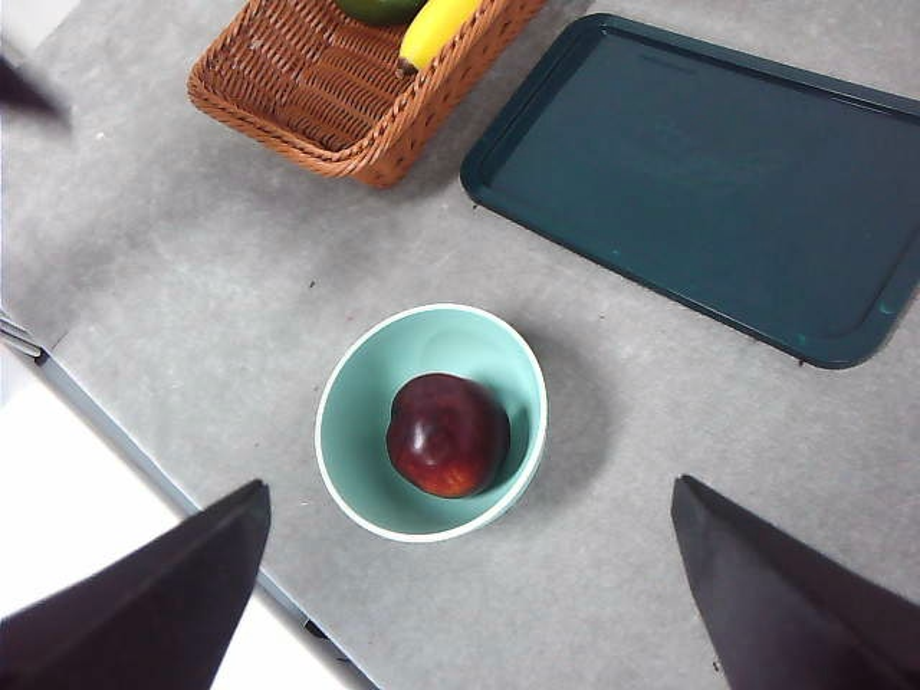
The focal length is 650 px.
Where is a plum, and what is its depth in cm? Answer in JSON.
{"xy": [446, 433], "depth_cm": 30.7}
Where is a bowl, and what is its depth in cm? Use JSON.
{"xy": [345, 388], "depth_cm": 35.8}
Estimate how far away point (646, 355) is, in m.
0.35
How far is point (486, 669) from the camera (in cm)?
31.4
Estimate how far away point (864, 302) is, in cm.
32.6
